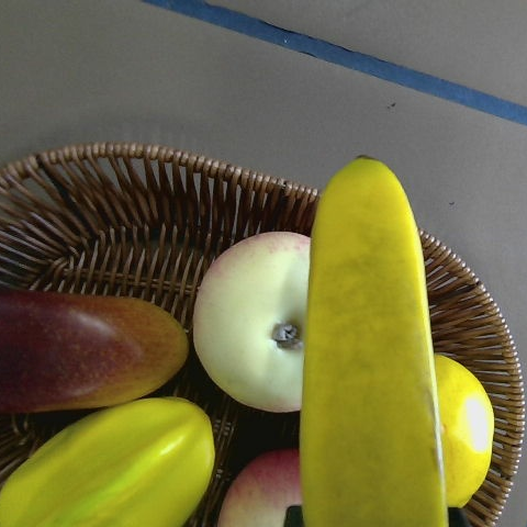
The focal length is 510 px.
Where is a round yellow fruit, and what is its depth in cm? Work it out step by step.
Position in the image: (463, 401)
Endpoints: (461, 364), (473, 493)
Span in the image = √((473 − 461)² + (493 − 364)²) = 130 px
Physical span ≈ 5.9 cm
Distance from the camera = focal length × physical span / span in the image = 510 × 5.9 / 130 = 23.1 cm
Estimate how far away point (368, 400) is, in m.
0.109
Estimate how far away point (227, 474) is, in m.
0.269
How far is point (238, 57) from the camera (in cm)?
27.4
